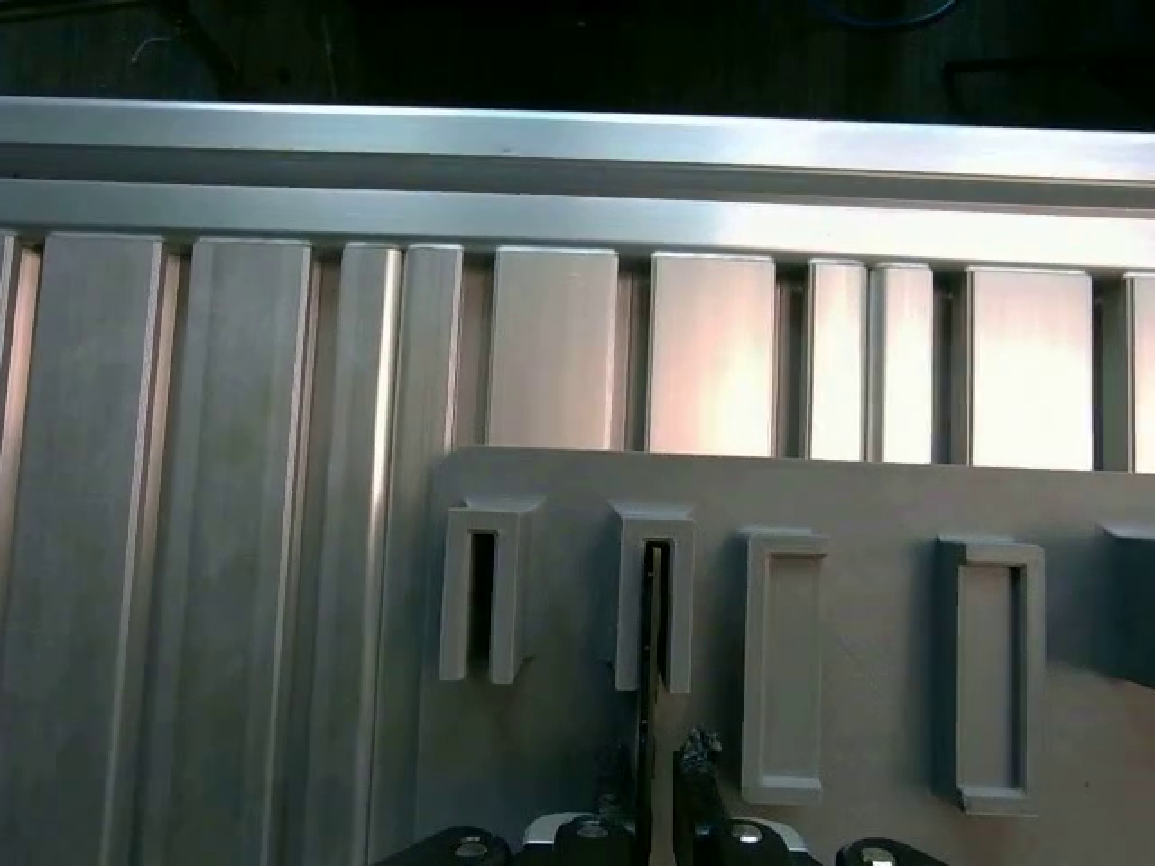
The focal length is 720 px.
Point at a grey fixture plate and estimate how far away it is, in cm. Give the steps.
Position in the image: (508, 756)
Opposite edges: (424, 641), (1116, 672)
Apparent span = √((1116 - 424)² + (672 - 641)²) = 693 px
Actual span ≈ 16.2 cm
Depth = focal length · actual span / apparent span = 720 · 16.2 / 693 = 16.8 cm
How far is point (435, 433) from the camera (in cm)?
17.7
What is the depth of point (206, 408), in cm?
17.8
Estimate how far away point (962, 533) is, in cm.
17.1
